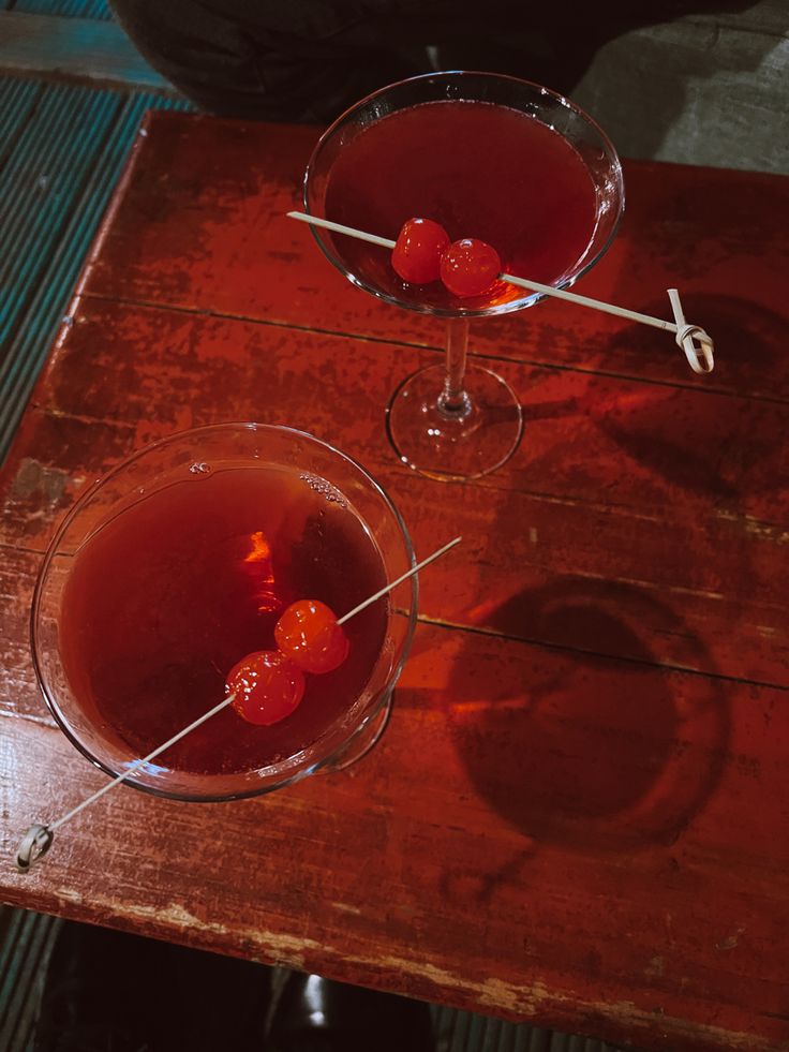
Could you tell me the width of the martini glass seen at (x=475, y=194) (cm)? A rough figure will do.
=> 9 cm
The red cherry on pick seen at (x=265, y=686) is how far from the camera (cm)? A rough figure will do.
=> 35 cm
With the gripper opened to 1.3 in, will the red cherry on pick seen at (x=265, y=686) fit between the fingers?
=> Yes
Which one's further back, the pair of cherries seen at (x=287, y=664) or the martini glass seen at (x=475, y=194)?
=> The martini glass
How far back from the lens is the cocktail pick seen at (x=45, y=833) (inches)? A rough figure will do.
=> 14 in
